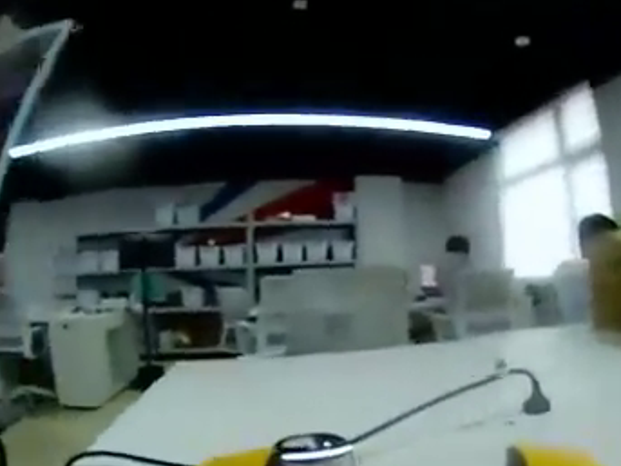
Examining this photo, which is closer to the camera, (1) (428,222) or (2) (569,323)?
(2) (569,323)

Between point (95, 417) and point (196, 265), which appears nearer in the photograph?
point (95, 417)

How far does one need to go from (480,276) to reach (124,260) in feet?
10.381

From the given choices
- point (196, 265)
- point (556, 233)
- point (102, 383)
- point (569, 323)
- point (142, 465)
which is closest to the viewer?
point (142, 465)

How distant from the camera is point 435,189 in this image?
5605 mm

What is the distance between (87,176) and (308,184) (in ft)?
11.215

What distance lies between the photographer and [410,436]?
35.6cm

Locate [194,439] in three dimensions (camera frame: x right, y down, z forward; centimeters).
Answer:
(-14.7, 22.8, 37.9)

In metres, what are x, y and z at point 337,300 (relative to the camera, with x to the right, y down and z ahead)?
(0.103, 0.258, 1.445)

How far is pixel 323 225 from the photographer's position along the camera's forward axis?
522.9 centimetres

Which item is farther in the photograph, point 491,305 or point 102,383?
point 102,383

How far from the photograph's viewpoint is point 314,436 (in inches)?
7.21

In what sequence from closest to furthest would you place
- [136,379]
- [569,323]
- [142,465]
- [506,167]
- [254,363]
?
[142,465] < [254,363] < [569,323] < [136,379] < [506,167]

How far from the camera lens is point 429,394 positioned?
0.502 m

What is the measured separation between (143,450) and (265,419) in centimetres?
16.9

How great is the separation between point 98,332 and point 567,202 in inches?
170.59

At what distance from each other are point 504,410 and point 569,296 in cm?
80.0

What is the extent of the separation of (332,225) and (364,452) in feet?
16.154

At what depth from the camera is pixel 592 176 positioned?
257.5 centimetres

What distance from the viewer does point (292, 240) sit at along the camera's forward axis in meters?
5.193

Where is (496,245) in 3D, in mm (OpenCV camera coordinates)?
(2198, 114, 4103)

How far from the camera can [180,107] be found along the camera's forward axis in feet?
12.035

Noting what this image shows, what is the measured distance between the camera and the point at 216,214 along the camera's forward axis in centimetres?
521.2
